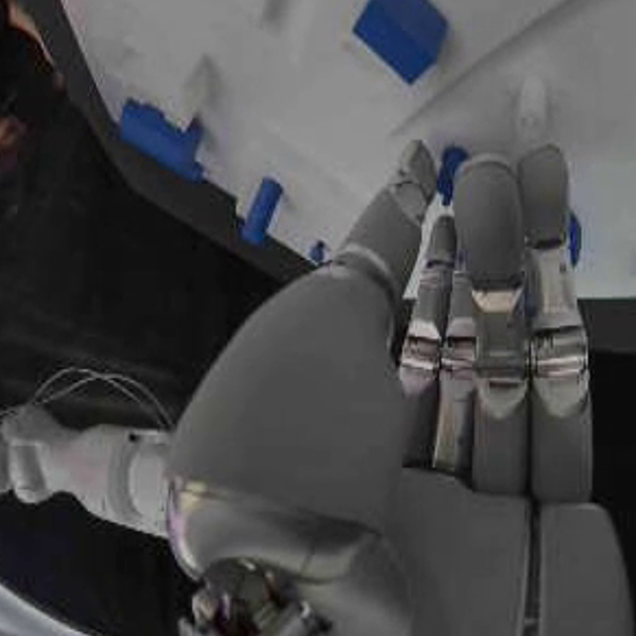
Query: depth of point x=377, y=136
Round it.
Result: From where the picture was taken, point x=377, y=136 is about 12 cm away.
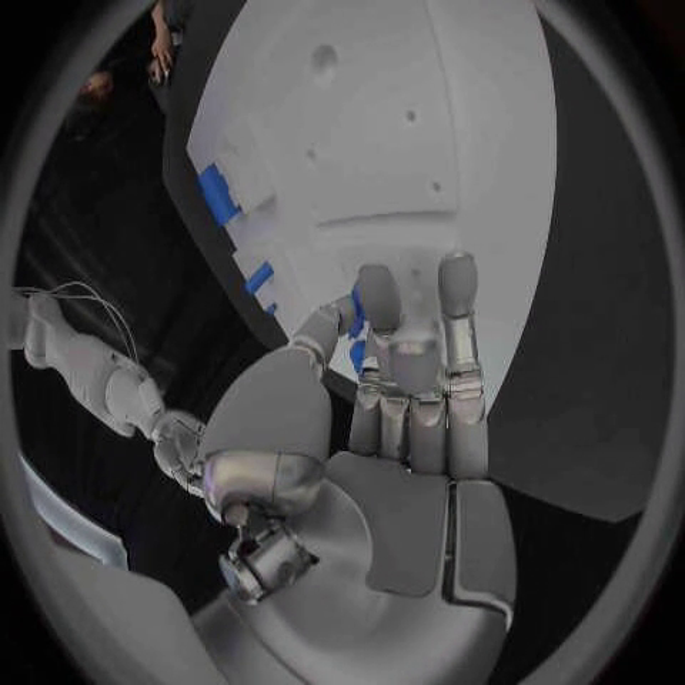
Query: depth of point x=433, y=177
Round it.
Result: From where the picture was taken, point x=433, y=177 is about 8 cm away.
